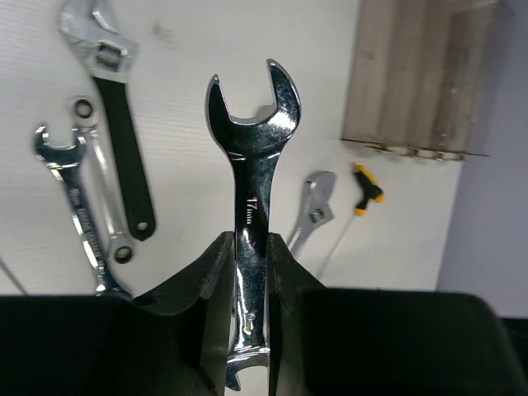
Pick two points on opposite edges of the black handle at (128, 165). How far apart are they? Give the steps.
Actual size ~ 12.9 cm
Edge pixels: (108, 80), (146, 238)
Size in the image = sqrt((146 - 108)**2 + (238 - 80)**2) = 163 px
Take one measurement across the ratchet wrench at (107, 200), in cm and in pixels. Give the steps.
Actual size ~ 13.5 cm
Edge pixels: (80, 97), (124, 263)
Size in the image = sqrt((124 - 80)**2 + (263 - 97)**2) = 172 px
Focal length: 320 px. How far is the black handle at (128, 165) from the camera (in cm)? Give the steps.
Depth = focal length * actual size / size in the image = 320 * 12.9 / 163 = 25.3 cm
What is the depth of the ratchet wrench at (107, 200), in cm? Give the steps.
Depth = focal length * actual size / size in the image = 320 * 13.5 / 172 = 25.1 cm
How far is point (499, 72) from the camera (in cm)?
62.4
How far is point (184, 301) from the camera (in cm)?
7.1
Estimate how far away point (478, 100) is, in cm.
63.0
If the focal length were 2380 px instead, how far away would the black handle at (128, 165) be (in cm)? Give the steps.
Depth = focal length * actual size / size in the image = 2380 * 12.9 / 163 = 188.4 cm
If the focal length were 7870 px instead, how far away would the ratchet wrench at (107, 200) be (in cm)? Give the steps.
Depth = focal length * actual size / size in the image = 7870 * 13.5 / 172 = 617.7 cm
